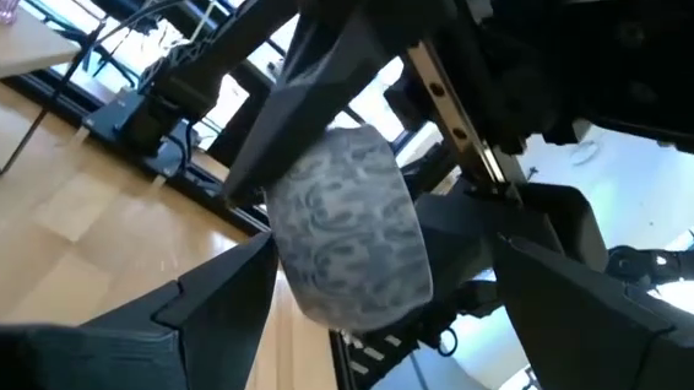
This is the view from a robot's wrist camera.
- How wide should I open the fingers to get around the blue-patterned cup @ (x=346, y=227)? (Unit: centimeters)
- 4 cm
